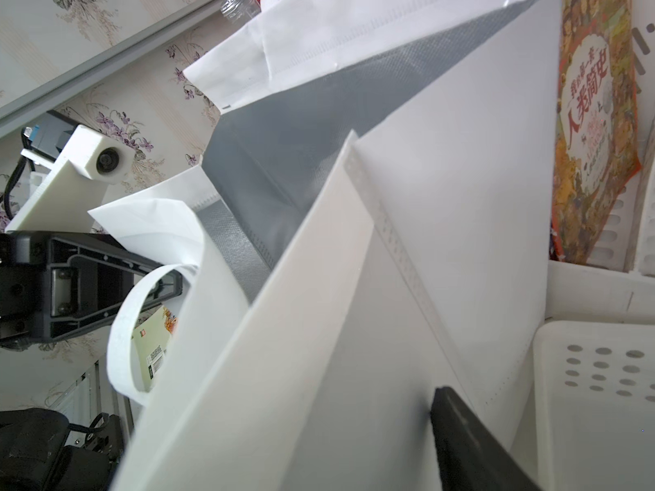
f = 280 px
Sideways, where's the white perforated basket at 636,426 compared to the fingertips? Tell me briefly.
Roughly 205 millimeters right.
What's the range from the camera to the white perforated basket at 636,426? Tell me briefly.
195 millimeters or so.
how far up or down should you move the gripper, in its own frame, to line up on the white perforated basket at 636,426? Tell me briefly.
Just 107 millimeters down.
